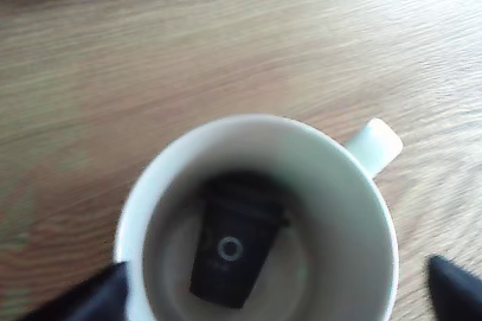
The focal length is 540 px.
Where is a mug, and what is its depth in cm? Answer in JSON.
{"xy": [312, 320], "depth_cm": 20.1}
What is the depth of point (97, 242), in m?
0.23
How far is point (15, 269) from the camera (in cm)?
21.8
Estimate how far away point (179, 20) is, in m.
0.26
